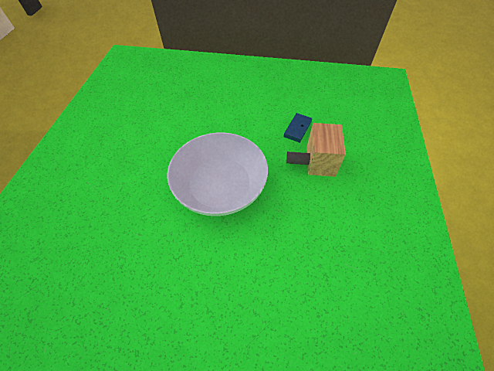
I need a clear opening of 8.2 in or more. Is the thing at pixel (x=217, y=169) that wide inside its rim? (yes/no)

No

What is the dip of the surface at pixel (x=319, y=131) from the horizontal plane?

0°

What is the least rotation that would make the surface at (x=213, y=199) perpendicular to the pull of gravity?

0°

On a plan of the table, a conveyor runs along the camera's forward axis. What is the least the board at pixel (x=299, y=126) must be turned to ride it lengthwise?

28°

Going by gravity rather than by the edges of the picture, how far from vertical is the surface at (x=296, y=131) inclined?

90°

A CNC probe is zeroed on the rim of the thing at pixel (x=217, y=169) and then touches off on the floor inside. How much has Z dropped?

1.4 in

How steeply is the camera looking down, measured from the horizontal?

57°

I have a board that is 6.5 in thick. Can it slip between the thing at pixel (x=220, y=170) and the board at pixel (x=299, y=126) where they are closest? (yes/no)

No

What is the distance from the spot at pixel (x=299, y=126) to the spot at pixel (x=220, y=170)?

6.7 in

